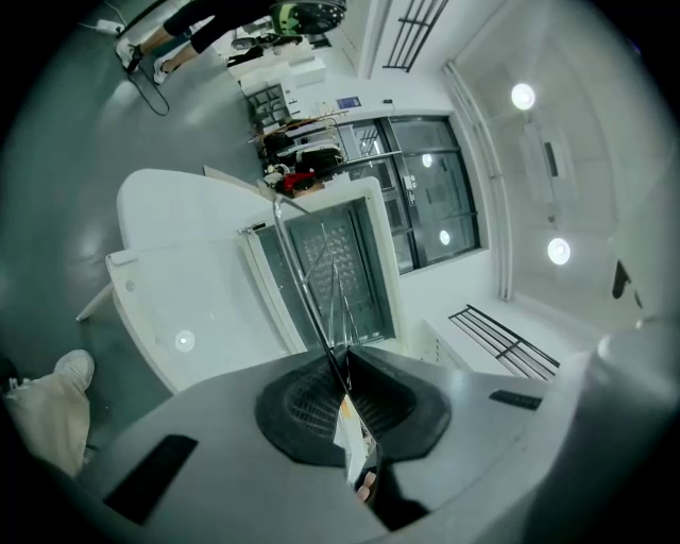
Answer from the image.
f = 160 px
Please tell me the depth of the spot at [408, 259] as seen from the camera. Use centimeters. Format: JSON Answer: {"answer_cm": 340.0}
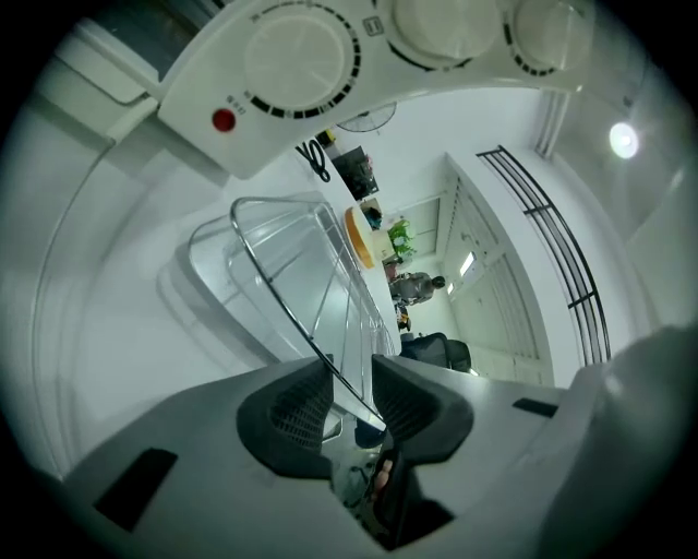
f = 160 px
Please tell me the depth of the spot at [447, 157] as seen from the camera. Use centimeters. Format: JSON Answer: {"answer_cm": 245.9}
